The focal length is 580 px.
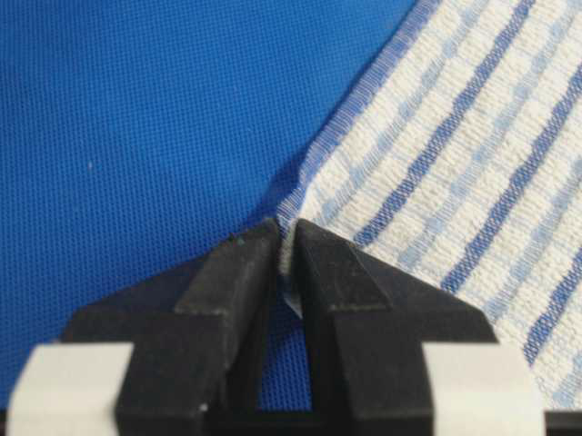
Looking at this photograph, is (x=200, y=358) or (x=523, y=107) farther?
(x=523, y=107)

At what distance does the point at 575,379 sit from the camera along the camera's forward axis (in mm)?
162

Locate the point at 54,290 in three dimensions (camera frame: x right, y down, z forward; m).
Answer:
(-0.064, 0.021, 0.163)

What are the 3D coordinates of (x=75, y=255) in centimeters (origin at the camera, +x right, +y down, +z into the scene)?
(-5.9, 1.2, 16.5)

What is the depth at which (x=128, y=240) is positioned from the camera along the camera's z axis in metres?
0.17

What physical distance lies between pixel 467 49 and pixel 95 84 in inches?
4.67

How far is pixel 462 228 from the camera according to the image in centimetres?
17.2

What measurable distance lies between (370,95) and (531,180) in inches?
2.19

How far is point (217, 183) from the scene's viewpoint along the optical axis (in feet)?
0.56

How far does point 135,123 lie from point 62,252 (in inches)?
1.72

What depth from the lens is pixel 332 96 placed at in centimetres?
17.9

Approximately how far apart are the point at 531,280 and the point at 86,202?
13.2 cm

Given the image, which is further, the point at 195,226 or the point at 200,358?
the point at 195,226

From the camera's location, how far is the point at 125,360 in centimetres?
8.8

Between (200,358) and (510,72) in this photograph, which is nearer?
(200,358)

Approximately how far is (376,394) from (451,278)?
0.315 feet

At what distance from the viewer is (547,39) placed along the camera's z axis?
0.19 metres

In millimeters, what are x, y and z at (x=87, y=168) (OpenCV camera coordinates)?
(-57, -14, 171)

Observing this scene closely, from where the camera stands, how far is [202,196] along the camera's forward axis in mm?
170

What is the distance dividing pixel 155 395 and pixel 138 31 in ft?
0.43

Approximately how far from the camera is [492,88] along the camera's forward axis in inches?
7.27
